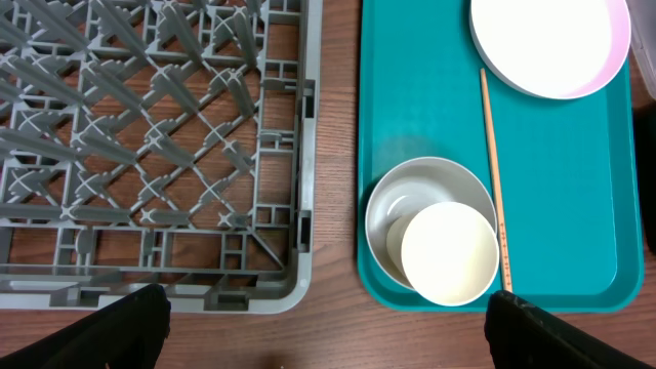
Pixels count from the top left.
Which object lies further away from the lens, pixel (346, 204) or pixel (481, 292)?
[A] pixel (346, 204)
[B] pixel (481, 292)
A

please estimate depth for pixel (386, 352)
[A] 32.5 centimeters
[B] 70.2 centimeters
[C] 15.0 centimeters
[D] 6.9 centimeters
A

Depth of pixel (524, 160) from the viewer?
[A] 102.0 centimeters
[B] 60.4 centimeters
[C] 21.2 centimeters
[D] 35.8 centimeters
D

Say the depth of pixel (424, 136).
[A] 24.1 centimeters
[B] 35.0 centimeters
B

